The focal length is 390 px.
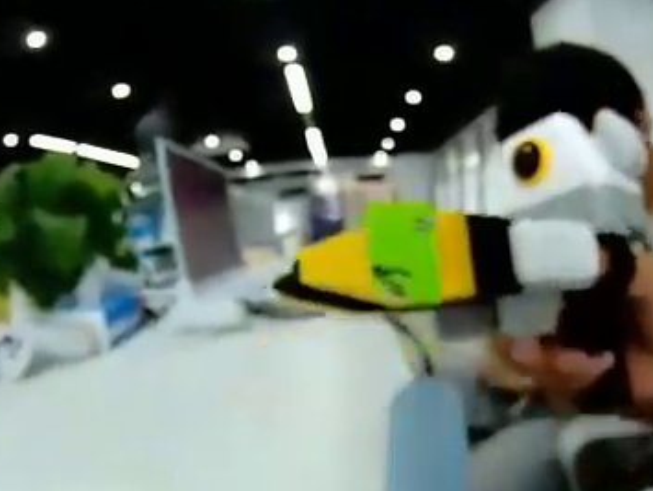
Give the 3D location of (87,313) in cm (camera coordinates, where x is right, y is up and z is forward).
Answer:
(-29.5, -6.1, 41.0)

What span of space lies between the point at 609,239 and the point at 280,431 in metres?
0.192

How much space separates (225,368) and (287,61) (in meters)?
4.053

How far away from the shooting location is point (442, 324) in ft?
0.535

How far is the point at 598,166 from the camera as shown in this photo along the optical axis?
0.488ft

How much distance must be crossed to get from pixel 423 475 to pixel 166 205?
0.529m

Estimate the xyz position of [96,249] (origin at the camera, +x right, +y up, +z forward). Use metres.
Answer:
(-0.312, 0.013, 0.467)

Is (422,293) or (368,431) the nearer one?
(422,293)

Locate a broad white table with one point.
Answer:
(65,486)

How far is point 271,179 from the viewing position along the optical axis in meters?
6.420

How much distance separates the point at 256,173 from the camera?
21.098 feet

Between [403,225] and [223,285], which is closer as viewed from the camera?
[403,225]

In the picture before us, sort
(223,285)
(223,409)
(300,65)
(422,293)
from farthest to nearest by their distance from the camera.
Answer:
(300,65) → (223,285) → (223,409) → (422,293)

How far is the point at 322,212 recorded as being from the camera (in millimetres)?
6331

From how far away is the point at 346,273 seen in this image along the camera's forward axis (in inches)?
4.20

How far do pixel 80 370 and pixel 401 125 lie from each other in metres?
5.793

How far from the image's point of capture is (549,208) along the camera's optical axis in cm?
16.9

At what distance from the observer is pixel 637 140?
0.161m
